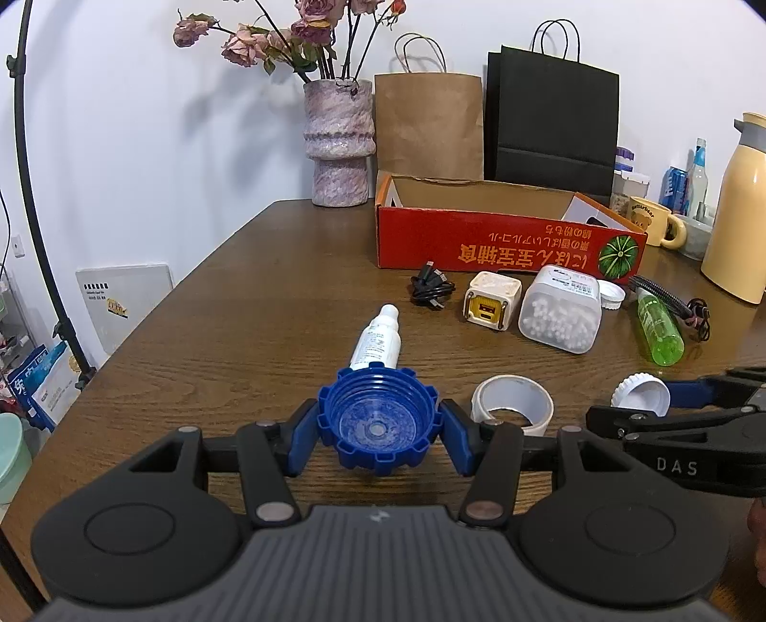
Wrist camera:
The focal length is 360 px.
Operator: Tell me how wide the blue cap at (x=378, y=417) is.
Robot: About 4.9 centimetres across.
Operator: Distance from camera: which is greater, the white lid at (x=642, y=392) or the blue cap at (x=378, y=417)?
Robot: The white lid is the more distant one.
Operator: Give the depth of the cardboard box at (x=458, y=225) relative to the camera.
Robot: I'd estimate 35.7 centimetres.
